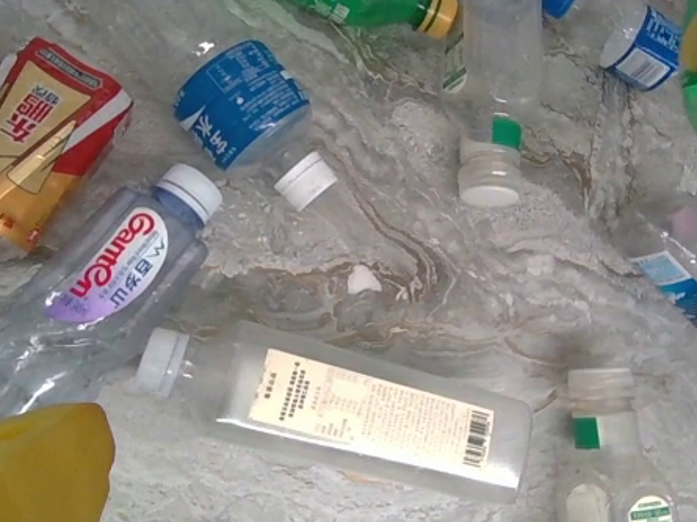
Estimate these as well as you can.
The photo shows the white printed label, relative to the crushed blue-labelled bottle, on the right.
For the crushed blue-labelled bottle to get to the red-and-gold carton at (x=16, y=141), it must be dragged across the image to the left.
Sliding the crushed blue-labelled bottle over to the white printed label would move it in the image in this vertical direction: down.
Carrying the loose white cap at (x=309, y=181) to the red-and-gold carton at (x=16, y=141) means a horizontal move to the left in the frame.
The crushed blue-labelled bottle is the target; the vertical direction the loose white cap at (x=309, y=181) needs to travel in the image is up.
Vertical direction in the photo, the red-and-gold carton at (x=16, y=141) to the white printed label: down.
